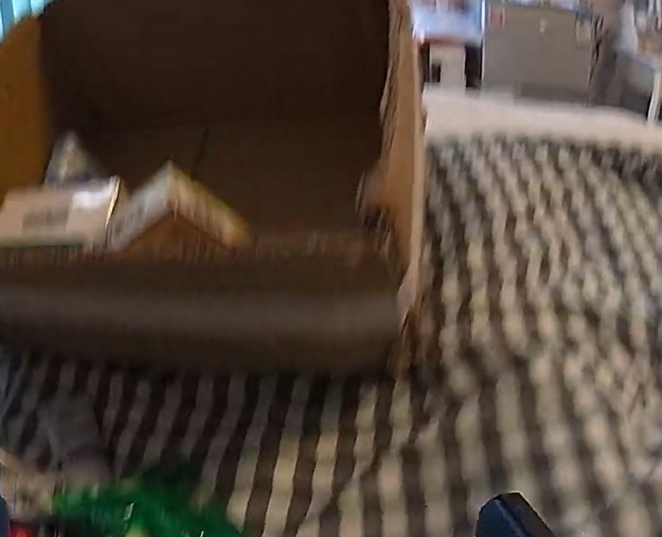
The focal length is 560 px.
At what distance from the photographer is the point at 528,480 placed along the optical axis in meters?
0.21

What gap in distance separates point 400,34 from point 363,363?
157 millimetres

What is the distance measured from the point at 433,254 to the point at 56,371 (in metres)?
0.25

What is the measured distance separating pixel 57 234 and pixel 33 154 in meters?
0.11

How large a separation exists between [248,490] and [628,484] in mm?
168

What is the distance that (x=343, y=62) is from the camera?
378 mm

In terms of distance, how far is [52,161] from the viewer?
1.238ft

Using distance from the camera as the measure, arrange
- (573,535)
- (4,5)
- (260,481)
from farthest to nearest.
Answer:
1. (4,5)
2. (260,481)
3. (573,535)

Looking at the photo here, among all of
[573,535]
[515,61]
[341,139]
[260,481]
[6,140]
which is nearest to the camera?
[573,535]

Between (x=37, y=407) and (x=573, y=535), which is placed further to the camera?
(x=37, y=407)

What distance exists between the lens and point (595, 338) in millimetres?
277

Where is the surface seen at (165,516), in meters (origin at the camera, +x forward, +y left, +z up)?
(0.209, 0.066, -0.102)

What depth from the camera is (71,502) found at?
20.9 cm

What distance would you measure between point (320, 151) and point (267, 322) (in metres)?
0.20

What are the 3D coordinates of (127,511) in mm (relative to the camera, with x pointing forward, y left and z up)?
(206, 82, -100)

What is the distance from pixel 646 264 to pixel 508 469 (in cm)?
19.7

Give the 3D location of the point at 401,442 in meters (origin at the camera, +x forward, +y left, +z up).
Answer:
(0.242, -0.033, -0.077)

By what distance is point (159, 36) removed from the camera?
36.9cm

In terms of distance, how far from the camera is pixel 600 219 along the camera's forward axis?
0.36m

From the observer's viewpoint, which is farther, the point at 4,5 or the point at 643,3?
the point at 643,3

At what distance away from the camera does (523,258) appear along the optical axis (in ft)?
1.09

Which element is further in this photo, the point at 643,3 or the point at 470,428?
the point at 643,3

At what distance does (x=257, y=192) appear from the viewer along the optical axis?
1.293 feet
